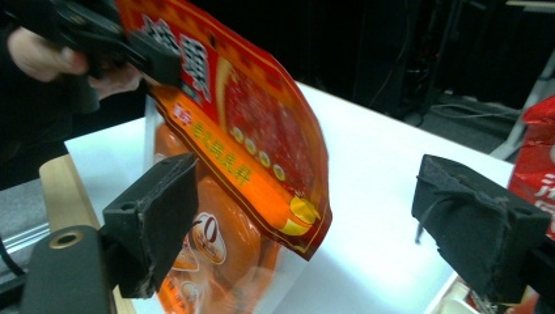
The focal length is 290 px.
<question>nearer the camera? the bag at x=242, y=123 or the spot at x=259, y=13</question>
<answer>The bag at x=242, y=123 is closest.</answer>
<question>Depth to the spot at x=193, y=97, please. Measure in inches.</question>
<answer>Around 7.3 in.</answer>
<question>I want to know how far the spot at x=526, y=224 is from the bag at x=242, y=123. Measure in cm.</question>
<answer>Roughly 12.5 cm in a straight line.</answer>
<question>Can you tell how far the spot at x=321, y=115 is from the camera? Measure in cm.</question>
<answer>I'd say 56.8 cm.</answer>
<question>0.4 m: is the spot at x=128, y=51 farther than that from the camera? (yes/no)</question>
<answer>No.</answer>
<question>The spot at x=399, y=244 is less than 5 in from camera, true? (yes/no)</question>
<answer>No.</answer>
